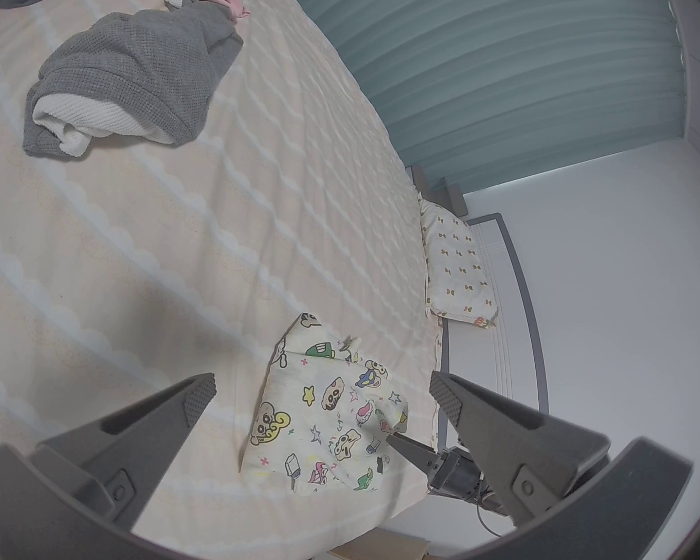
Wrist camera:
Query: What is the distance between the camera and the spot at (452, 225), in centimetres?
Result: About 118.8cm
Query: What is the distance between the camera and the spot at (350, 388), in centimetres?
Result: About 30.9cm
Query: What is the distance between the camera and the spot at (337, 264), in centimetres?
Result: About 39.9cm
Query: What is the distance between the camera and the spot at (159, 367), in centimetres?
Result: About 14.2cm
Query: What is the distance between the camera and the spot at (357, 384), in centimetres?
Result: About 32.9cm
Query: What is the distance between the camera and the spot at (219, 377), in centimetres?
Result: About 18.6cm
